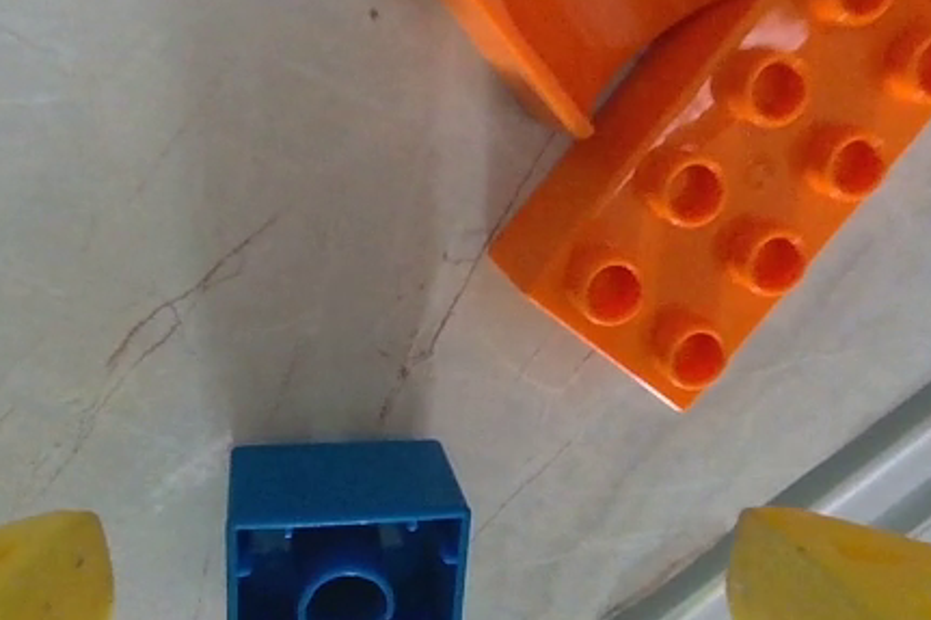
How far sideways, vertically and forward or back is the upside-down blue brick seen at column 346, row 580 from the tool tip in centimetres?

The fingertips will meet the upside-down blue brick seen at column 346, row 580 after a gripper-frame move of 1.0cm left, 2.5cm down and 1.9cm forward.

